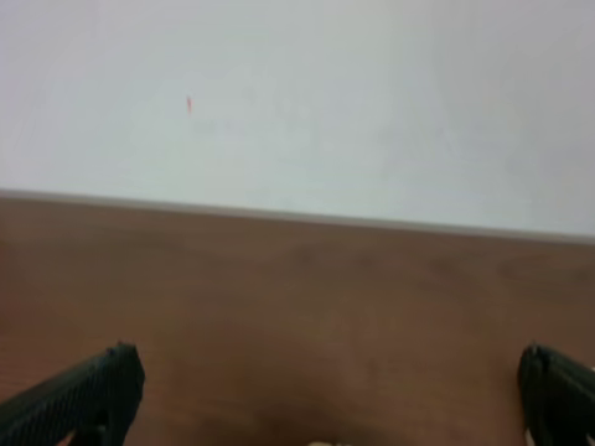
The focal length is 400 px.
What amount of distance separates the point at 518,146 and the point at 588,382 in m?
0.547

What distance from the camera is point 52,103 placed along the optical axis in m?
0.577

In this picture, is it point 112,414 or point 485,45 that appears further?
point 485,45

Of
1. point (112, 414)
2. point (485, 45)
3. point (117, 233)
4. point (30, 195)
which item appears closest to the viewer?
point (112, 414)

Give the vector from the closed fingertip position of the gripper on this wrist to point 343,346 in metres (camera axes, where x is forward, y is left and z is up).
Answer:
(0.335, -0.045, -0.099)

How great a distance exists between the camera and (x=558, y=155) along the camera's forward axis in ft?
1.767

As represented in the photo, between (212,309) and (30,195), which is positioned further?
(30,195)

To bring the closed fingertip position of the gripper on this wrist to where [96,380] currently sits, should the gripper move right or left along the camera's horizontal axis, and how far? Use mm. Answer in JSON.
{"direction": "left", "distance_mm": 46}

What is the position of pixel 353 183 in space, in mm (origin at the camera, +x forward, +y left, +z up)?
(597, -85, 58)

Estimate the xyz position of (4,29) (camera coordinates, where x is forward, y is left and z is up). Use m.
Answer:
(0.529, 0.367, 0.244)

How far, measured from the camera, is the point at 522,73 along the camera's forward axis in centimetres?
48.4

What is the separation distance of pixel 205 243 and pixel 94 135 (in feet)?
0.742

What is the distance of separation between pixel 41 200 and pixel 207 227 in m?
0.269

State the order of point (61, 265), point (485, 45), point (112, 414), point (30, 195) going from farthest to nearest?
point (30, 195), point (61, 265), point (485, 45), point (112, 414)

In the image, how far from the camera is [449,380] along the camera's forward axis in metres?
0.397

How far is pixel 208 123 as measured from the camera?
56.8cm

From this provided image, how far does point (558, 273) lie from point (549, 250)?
0.053 meters

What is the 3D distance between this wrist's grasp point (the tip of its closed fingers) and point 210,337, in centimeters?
36.5

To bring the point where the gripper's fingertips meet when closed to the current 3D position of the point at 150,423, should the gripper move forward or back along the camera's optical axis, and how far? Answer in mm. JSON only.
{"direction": "forward", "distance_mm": 261}

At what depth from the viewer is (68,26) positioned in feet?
1.697

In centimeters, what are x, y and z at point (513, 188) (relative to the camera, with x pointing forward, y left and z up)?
(57.4, -32.1, 5.1)

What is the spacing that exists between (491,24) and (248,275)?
42.4cm

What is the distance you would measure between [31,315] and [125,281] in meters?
0.098

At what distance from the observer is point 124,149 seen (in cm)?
60.5

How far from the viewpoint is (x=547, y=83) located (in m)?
0.487

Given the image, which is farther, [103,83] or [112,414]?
[103,83]

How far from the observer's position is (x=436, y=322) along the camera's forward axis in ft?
1.513
